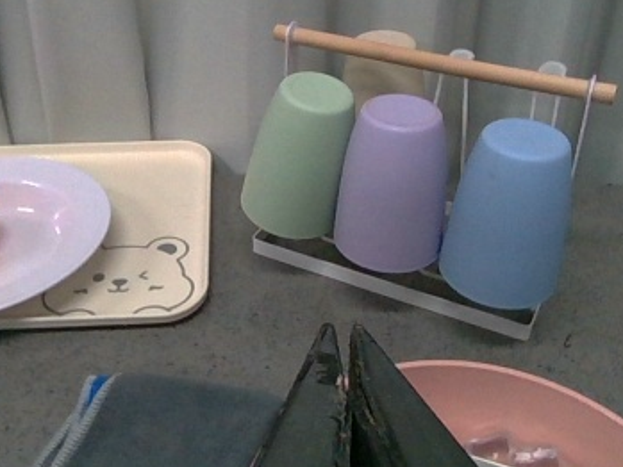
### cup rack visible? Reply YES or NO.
YES

